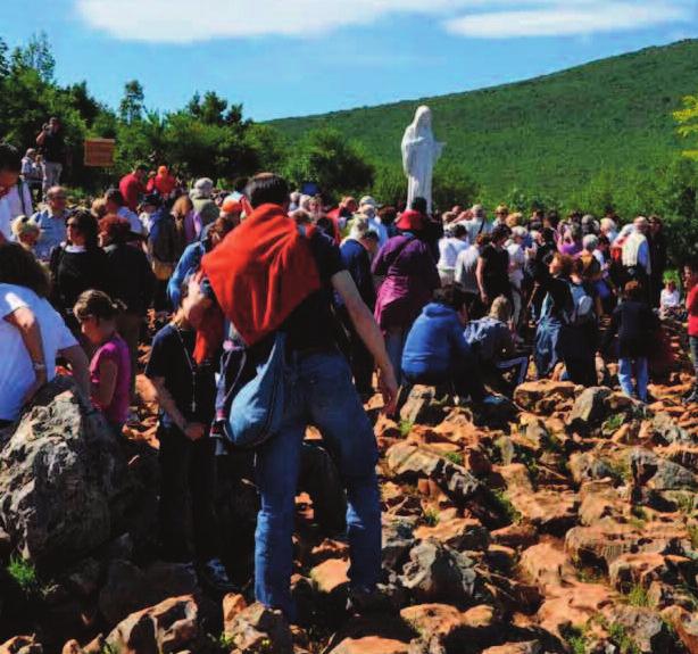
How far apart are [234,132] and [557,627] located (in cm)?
4323

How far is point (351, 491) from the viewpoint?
172 inches

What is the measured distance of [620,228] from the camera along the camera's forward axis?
21453 millimetres

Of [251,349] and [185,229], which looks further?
[185,229]

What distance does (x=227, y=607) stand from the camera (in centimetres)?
430

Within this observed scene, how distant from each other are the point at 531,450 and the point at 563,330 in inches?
89.0

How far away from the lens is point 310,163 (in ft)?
190

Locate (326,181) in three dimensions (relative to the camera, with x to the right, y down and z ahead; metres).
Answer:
(-1.28, -8.38, 59.03)

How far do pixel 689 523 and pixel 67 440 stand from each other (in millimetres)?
4233

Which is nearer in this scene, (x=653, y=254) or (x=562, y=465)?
(x=562, y=465)

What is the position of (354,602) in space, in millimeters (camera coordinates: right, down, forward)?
(22, 1176, 4383)

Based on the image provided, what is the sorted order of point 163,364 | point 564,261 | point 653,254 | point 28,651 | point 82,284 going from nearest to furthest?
1. point 28,651
2. point 163,364
3. point 82,284
4. point 564,261
5. point 653,254

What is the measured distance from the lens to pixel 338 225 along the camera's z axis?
41.8 feet

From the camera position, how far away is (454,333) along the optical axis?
8352 mm

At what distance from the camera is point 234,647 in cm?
397

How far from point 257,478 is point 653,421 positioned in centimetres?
585

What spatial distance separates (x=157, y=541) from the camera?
16.2ft

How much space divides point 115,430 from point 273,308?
1473mm

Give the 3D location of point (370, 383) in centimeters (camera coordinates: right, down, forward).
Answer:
(19, 52, 933)

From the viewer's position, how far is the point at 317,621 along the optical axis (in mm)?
4527

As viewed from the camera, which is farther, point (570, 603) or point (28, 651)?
point (570, 603)

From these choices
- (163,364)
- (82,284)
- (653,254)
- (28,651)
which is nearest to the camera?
(28,651)

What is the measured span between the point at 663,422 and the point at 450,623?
17.8 ft
